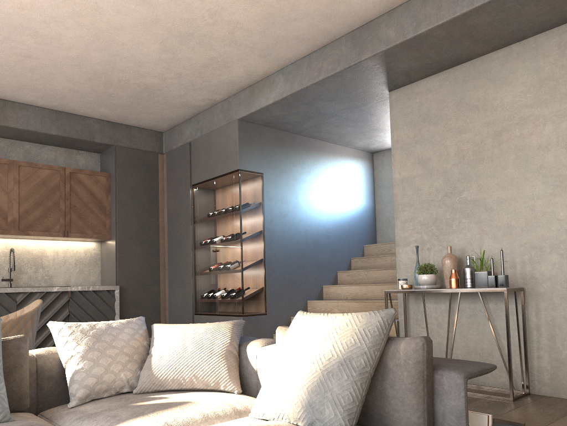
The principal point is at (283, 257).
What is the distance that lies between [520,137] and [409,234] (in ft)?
4.11

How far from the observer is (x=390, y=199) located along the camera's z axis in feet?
22.4

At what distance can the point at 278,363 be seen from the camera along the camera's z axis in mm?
1912

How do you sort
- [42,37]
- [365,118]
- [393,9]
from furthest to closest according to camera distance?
[365,118] > [42,37] > [393,9]

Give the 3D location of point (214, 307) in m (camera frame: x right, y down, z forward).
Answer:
(-0.81, 0.58, 5.75)

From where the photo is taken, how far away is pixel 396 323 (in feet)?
15.3

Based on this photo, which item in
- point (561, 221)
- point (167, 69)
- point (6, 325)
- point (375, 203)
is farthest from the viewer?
point (375, 203)

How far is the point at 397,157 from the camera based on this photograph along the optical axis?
4723mm

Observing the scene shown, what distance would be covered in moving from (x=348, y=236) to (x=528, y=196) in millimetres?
2956

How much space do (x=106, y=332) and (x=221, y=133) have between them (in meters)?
3.71

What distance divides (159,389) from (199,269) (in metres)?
3.73

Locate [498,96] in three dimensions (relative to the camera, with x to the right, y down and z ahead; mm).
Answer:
(1756, -1313, 3992)

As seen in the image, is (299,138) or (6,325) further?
(299,138)

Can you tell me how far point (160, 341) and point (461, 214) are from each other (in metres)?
2.87

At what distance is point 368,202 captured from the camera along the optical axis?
690 cm

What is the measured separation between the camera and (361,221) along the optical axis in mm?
6770

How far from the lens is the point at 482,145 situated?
13.4ft

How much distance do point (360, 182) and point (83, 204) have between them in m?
3.66

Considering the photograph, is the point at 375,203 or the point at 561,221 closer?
the point at 561,221

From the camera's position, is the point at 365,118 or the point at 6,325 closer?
the point at 6,325

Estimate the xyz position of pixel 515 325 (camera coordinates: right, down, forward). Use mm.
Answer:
(1829, 536, 3860)

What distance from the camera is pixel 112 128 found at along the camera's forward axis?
6274mm

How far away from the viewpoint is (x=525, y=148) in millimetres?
3826
